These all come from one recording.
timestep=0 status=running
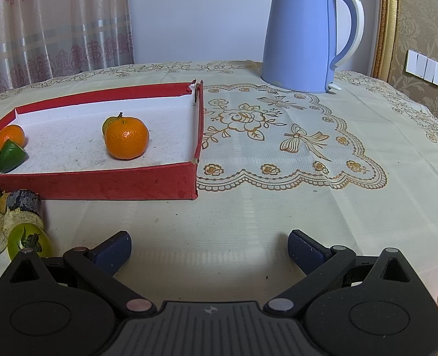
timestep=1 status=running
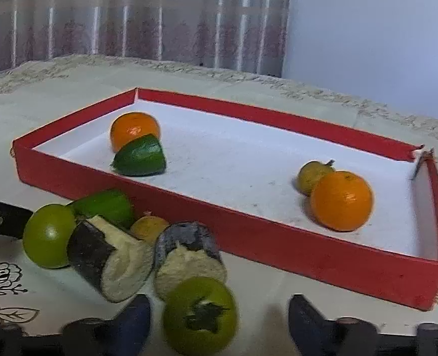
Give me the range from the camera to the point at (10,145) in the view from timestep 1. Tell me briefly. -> 33.9 cm from the camera.
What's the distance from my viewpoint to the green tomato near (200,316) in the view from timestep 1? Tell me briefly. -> Somewhere near 14.0 cm.
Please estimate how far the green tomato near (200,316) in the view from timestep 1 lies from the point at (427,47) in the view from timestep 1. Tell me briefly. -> Best guess: 111.9 cm.
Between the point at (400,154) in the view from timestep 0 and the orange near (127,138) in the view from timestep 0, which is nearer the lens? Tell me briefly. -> The orange near (127,138) in the view from timestep 0, by the look of it.
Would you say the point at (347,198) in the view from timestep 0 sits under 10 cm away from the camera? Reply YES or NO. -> NO
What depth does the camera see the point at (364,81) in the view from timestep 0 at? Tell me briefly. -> 55.1 cm from the camera.
